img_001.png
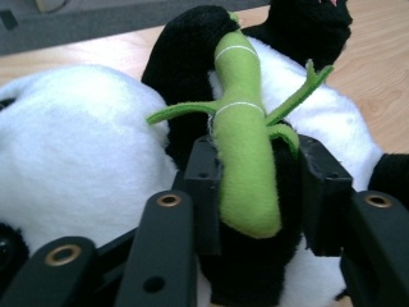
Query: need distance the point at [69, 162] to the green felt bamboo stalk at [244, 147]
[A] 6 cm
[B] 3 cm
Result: A
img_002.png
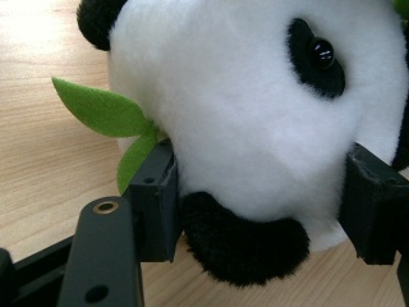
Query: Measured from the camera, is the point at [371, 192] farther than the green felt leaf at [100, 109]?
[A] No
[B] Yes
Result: A
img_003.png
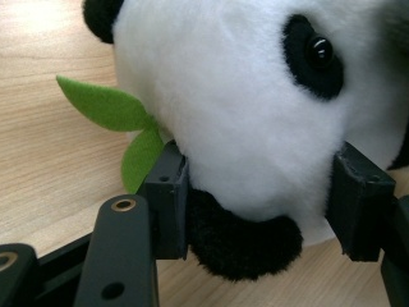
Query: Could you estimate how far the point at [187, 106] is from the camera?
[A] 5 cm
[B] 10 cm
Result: B
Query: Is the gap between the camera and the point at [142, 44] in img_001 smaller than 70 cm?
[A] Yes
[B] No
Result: A
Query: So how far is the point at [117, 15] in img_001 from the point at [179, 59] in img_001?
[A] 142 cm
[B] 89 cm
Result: A
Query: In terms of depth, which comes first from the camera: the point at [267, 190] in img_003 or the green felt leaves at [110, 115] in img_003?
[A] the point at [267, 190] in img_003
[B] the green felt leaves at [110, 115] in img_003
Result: A
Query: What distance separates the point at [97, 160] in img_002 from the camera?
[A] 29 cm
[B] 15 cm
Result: B
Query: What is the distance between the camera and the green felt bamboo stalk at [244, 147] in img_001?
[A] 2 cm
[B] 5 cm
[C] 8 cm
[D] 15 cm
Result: C
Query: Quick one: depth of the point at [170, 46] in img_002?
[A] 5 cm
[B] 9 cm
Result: B
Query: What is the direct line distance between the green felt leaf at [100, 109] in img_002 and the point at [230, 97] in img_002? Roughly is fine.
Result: 5 cm.
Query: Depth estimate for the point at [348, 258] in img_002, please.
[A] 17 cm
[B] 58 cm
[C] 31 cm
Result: A
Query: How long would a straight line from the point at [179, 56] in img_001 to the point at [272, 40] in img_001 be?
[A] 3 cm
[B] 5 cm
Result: B
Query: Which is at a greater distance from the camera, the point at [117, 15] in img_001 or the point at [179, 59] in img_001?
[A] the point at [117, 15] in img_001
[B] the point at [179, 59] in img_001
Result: A
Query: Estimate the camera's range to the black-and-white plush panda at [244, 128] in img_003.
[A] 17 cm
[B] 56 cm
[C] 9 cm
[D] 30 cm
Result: C
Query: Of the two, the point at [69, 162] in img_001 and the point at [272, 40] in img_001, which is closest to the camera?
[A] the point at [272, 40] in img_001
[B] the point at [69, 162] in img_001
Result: B
